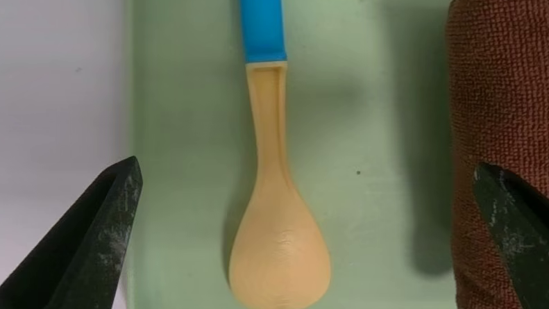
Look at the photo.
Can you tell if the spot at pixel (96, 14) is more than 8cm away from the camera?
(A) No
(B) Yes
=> (B) Yes
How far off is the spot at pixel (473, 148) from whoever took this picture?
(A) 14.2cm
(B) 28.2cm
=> (A) 14.2cm
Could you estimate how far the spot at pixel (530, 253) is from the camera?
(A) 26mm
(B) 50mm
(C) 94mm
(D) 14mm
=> (C) 94mm
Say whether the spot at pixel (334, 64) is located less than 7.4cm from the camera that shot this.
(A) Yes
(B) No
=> (B) No
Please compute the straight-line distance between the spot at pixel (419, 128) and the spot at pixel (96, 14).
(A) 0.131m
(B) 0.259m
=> (A) 0.131m
